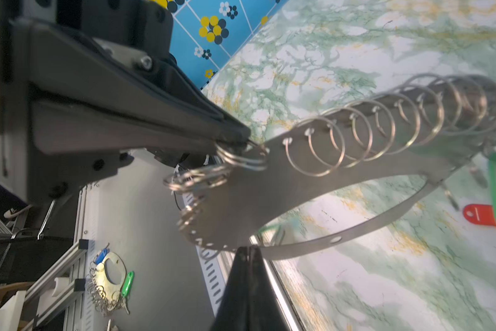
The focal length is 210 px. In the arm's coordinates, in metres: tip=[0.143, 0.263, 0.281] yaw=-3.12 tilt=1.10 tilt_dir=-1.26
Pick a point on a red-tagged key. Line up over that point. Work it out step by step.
Red-tagged key: pixel (479, 214)
Spot straight below the gripper: (337, 270)
Gap right in the image: about 0.174 m
Gap up in the image: about 0.050 m
Image right, in the arm's axes = (cos(yaw), sin(yaw)) = (cos(-3.12), sin(-3.12)) = (-1.000, -0.022)
Image up, in the arm's axes = (-sin(yaw), cos(yaw)) = (0.022, -1.000)
Move = gap right * image right + gap up * image up = 0.174 * (-1.000, -0.022) + 0.050 * (0.022, -1.000) = (-0.173, -0.054) m
New position = tip + move = (0.143, 0.263) + (-0.173, -0.054) = (-0.030, 0.209) m
Length of the move = sqrt((-0.173)^2 + (-0.054)^2) = 0.181 m
Lined up before the move (within 0.02 m)? 0.181 >= 0.02, so no
